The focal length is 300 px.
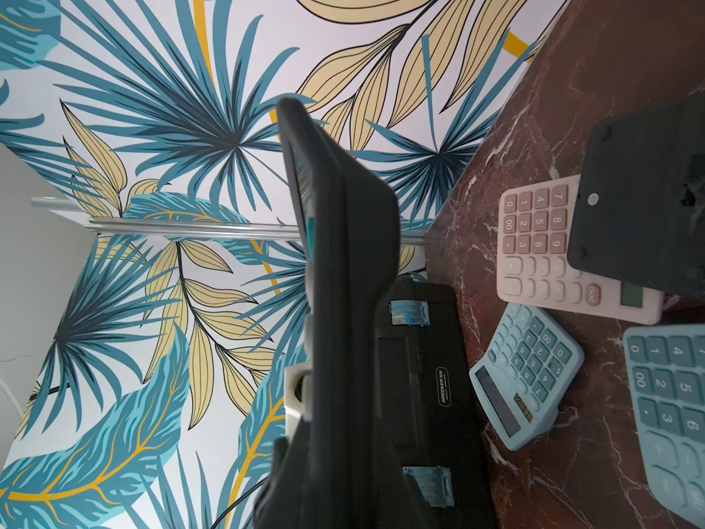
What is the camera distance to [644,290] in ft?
0.755

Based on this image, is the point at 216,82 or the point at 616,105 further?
the point at 216,82

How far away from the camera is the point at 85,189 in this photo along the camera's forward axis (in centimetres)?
72.5

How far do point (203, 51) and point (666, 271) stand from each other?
566 mm

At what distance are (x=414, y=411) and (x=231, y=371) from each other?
18.23 inches

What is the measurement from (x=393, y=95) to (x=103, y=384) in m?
0.860

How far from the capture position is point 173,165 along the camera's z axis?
64.4 centimetres

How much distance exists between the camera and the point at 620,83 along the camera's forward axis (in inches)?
10.93

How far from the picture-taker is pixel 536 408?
340mm

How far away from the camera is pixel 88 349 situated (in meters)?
0.715

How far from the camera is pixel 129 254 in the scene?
815mm

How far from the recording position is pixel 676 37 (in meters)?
0.233

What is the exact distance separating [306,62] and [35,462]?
3.048 feet

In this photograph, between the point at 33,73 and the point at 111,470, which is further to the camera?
the point at 111,470

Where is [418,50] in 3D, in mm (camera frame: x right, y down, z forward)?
(94, -285, 423)

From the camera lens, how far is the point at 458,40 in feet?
1.348

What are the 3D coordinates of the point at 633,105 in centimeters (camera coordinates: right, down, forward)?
(24.7, -13.0, 26.5)

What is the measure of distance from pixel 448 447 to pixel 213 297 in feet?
2.099

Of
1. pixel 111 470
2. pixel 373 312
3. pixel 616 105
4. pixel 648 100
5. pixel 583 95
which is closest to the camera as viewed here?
pixel 373 312

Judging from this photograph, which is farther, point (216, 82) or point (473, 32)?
point (216, 82)

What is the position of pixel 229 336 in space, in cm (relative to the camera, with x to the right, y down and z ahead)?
(-31.6, 17.2, 75.8)

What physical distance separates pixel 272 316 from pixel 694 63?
77.8 cm

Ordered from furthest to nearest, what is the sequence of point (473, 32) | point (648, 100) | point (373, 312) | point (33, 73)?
1. point (33, 73)
2. point (473, 32)
3. point (648, 100)
4. point (373, 312)
